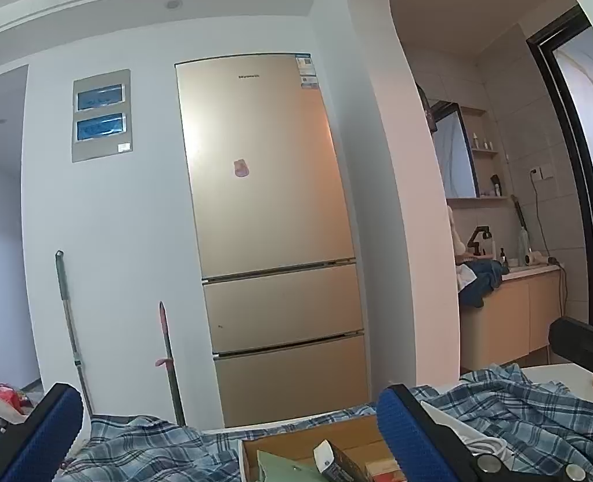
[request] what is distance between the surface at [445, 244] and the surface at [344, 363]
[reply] ~651 mm
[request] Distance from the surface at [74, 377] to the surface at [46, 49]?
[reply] ~1920 mm
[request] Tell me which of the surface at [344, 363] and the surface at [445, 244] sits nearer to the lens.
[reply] The surface at [344, 363]
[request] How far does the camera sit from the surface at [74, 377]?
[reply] ~1393 mm
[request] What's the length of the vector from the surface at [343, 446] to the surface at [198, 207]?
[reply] ~909 mm
